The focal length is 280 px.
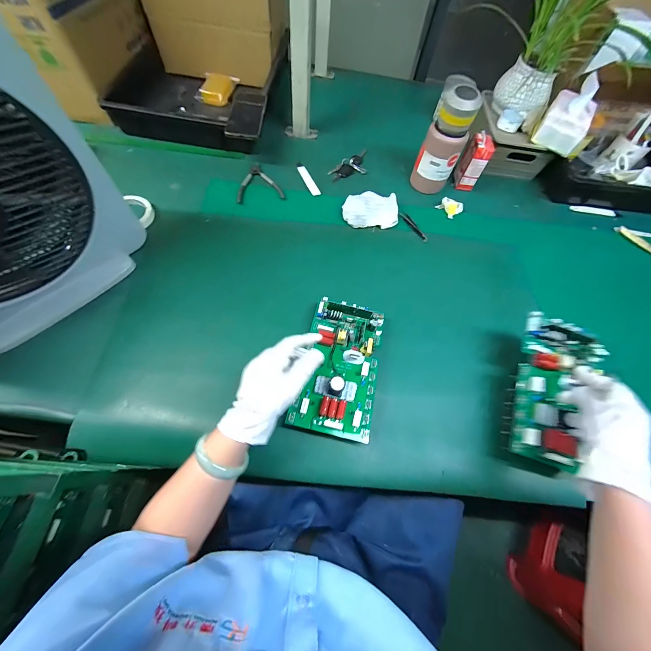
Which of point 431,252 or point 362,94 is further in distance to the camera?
point 362,94

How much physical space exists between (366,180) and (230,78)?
20.87 inches

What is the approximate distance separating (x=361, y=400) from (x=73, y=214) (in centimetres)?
54.1

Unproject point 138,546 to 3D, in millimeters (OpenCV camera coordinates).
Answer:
(-197, 234, 294)

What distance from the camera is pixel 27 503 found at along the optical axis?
0.359 metres

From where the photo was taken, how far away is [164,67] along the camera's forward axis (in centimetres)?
82.6

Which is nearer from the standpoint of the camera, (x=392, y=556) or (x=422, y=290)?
(x=392, y=556)

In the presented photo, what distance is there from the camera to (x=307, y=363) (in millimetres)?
370

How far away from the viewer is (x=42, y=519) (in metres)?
0.365

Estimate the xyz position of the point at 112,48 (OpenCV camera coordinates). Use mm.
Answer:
(-517, -672, 674)

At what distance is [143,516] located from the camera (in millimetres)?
338

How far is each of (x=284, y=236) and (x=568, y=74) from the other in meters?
0.788

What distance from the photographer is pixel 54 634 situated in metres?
0.182

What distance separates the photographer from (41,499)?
0.365 metres

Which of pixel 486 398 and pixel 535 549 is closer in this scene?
pixel 486 398

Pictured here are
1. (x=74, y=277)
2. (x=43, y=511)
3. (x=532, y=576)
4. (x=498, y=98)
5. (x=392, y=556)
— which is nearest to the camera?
(x=43, y=511)

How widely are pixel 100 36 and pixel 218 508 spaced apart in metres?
1.026

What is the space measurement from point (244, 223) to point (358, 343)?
372 millimetres

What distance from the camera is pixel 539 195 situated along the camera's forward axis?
2.399ft

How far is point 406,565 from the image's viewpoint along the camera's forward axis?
0.430m

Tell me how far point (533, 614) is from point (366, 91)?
68.27 inches

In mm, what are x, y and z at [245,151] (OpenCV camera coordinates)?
(-212, -462, 737)

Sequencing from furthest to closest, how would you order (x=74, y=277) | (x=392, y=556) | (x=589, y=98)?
(x=589, y=98), (x=74, y=277), (x=392, y=556)
